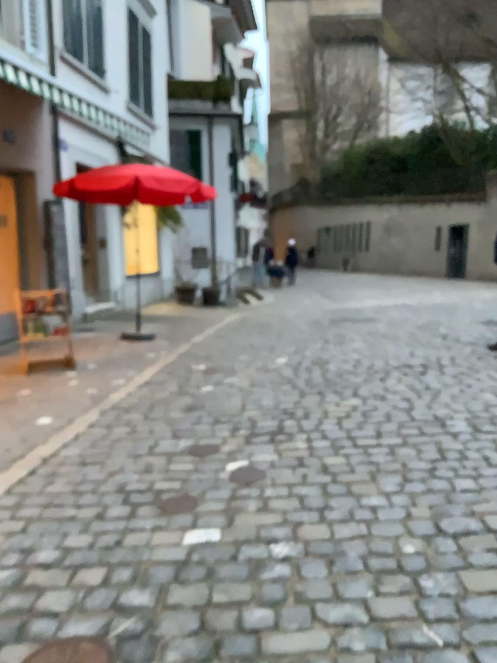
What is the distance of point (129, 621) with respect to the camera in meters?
1.89

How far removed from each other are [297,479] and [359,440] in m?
0.66

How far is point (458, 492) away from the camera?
2.68 metres

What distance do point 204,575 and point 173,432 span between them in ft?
5.45

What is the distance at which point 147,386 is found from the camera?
484cm

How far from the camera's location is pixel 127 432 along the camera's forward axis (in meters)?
3.75

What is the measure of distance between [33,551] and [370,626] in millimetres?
1407

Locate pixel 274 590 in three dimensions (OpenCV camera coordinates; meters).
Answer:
(0.10, 0.95, 2.01)

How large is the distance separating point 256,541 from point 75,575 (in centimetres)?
73

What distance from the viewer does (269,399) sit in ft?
14.5

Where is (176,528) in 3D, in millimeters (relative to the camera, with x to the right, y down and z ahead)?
(-318, 908, 2494)

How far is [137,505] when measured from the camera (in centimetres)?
273

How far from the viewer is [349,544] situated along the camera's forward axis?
228cm

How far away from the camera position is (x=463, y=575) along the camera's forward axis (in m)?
2.03

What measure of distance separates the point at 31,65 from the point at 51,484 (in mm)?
3514

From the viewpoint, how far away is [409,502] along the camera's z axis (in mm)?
2611

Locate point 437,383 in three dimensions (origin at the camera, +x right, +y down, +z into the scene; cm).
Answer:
(155, 48, 457)
